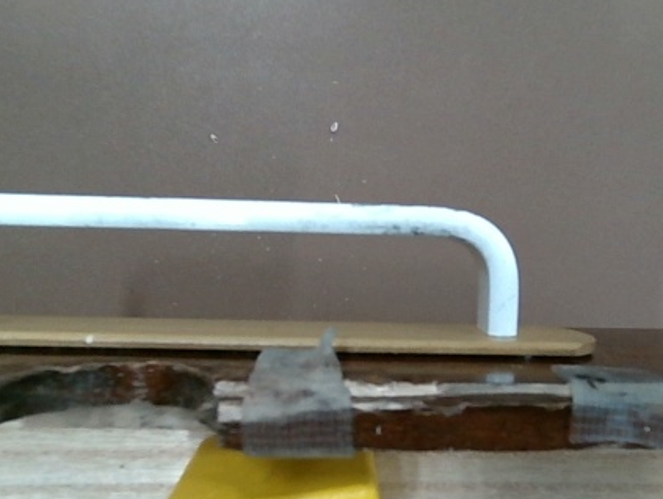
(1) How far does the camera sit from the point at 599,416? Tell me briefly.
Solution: The point at 599,416 appears at a camera distance of 106 millimetres.
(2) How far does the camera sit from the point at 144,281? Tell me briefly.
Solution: The point at 144,281 appears at a camera distance of 292 millimetres.
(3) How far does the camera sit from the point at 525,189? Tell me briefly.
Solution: The point at 525,189 appears at a camera distance of 284 millimetres.
